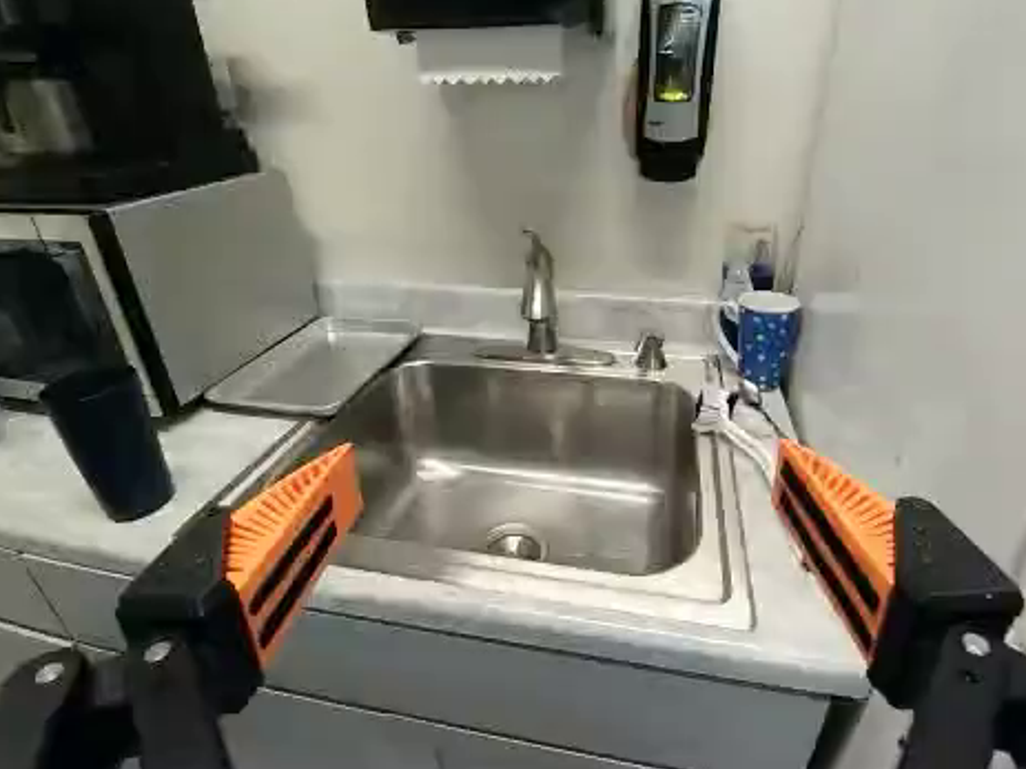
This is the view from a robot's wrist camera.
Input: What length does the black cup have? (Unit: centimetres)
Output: 17.6 cm
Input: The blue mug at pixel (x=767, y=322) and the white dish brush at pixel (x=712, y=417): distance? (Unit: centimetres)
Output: 17.5 cm
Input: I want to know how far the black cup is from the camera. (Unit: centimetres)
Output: 55.3 cm
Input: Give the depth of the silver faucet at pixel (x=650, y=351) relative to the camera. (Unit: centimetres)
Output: 91.8 cm
